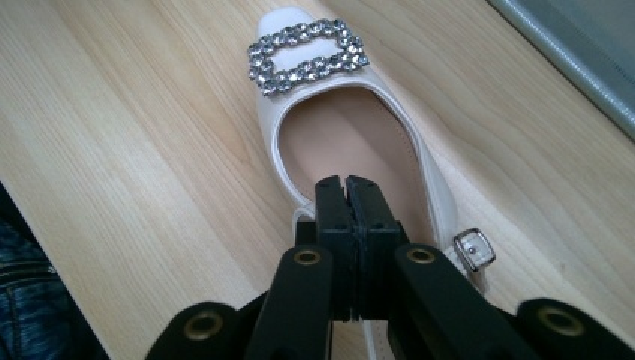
true length of the rhinestone buckle near (274,81): 6 centimetres.
deeper object, the pale leather sandal near (337,126) vs the rhinestone buckle near (274,81): The pale leather sandal.
